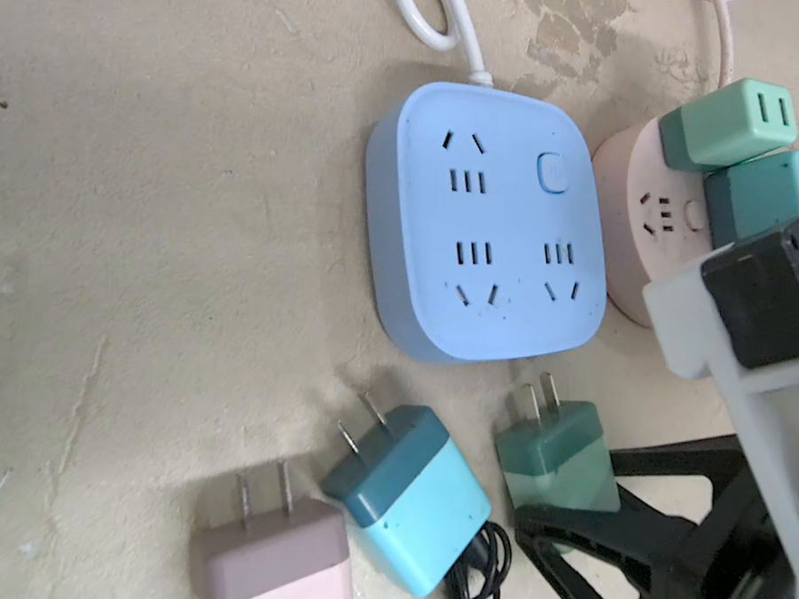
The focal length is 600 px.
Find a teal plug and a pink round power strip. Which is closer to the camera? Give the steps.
Teal plug: pixel (407, 500), depth ~ 19.2 cm
Pink round power strip: pixel (642, 214), depth ~ 27.5 cm
Comparison: 19.2 < 27.5
Answer: teal plug
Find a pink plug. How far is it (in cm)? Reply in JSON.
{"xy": [278, 594], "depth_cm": 16.7}
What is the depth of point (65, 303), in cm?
17.0
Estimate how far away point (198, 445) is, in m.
0.185
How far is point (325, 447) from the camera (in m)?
0.207
